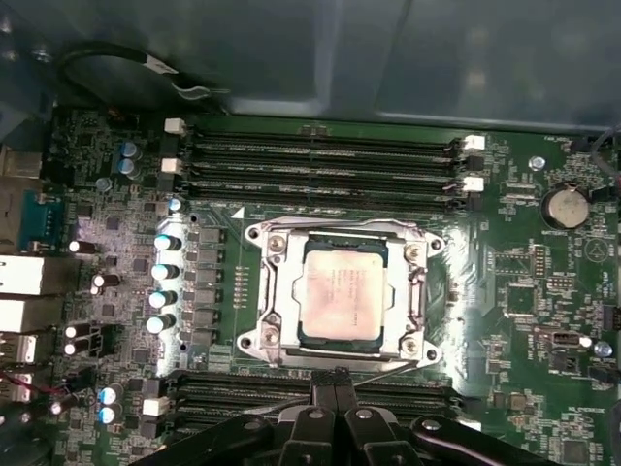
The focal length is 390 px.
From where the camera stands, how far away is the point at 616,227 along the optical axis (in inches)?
7.87

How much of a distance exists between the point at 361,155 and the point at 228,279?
0.09m

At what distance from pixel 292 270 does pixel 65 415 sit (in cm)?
13.7

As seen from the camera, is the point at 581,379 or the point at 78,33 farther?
the point at 581,379

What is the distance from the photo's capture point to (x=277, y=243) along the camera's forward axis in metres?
0.20

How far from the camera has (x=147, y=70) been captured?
0.17 m

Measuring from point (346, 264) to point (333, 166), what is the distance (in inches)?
2.02

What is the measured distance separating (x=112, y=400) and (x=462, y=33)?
21.7 centimetres

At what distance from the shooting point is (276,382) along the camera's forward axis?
0.19 metres

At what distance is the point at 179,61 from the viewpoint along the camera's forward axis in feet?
0.53

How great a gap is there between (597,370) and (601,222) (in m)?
0.07

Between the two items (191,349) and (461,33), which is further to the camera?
(191,349)

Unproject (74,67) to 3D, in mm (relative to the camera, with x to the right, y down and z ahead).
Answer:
(-97, -71, 158)

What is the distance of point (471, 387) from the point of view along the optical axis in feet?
0.64

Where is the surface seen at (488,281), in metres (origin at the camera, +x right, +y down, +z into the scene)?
(0.093, 0.023, 0.198)

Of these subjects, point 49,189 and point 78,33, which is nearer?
point 78,33

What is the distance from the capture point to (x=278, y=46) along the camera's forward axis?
14.5 centimetres

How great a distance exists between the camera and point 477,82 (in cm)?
16.0

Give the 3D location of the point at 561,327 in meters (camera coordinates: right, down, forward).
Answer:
(0.130, 0.046, 0.195)

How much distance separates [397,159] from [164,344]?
6.03 inches

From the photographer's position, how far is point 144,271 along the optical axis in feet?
0.65
